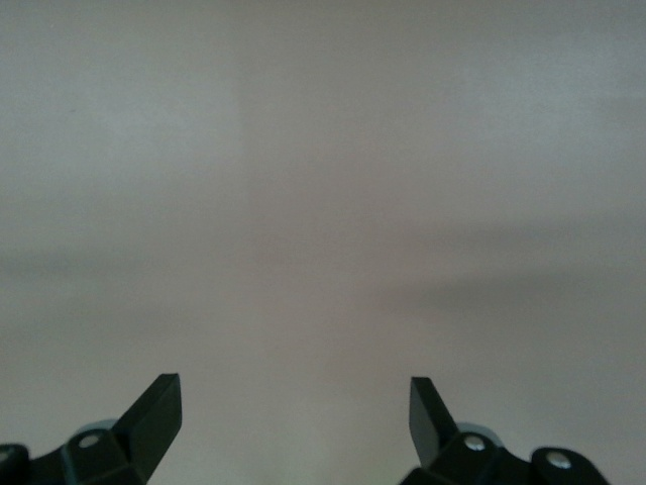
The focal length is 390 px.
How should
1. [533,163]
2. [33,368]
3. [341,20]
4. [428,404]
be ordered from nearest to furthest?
[428,404] → [341,20] → [533,163] → [33,368]

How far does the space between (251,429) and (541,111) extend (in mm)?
616

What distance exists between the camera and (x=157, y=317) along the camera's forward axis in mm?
566

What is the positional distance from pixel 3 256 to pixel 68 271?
0.300 ft

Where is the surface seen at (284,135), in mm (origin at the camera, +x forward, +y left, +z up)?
(510, 54, 141)

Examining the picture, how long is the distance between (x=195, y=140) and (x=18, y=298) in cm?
35.1

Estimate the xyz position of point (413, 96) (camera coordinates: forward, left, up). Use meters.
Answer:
(0.501, -0.113, 0.190)

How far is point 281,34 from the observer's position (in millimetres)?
487

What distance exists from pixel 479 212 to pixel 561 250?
130 millimetres

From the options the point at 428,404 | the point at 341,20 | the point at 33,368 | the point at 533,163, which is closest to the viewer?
the point at 428,404

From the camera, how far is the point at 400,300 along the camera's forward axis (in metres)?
0.558

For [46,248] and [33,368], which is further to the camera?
[33,368]

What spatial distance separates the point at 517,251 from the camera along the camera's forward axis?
0.542m

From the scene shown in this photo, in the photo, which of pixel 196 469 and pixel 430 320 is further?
pixel 196 469

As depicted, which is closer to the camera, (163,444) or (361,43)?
(163,444)

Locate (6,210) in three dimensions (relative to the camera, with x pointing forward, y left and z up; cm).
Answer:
(53.4, 44.0, 4.6)

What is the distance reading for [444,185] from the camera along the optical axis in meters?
0.524

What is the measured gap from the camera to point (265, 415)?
1.964 ft

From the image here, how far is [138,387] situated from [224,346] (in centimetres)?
15.3

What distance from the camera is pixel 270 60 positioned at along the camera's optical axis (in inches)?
19.39

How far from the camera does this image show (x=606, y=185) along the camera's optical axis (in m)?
0.523

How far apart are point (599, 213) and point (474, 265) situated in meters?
0.181

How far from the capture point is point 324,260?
0.545 m
